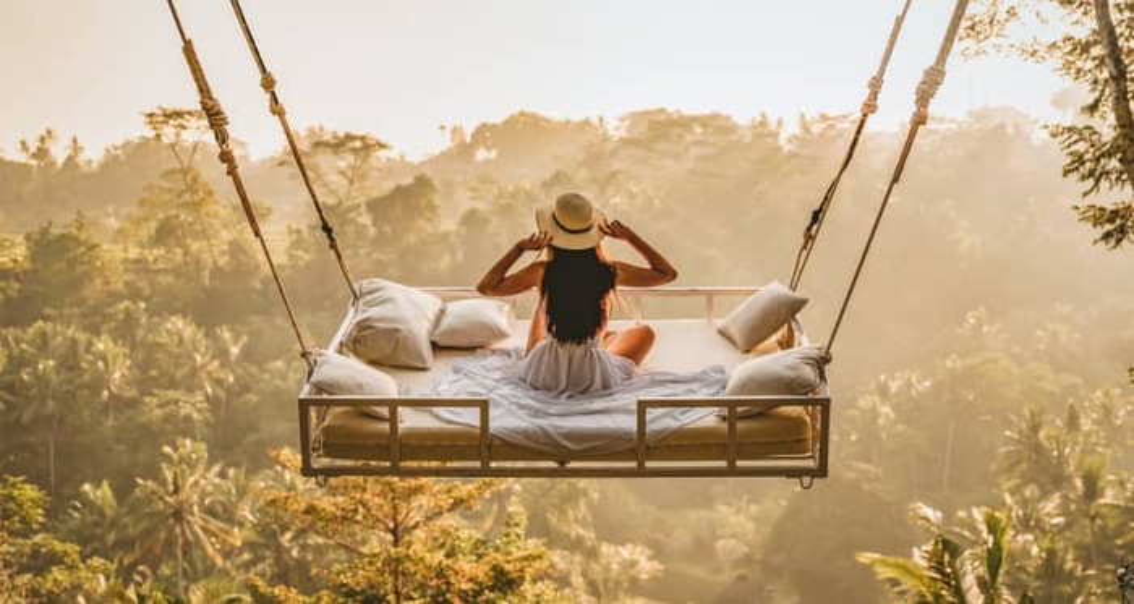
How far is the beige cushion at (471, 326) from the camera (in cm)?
535.5
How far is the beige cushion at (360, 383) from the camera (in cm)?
419.9
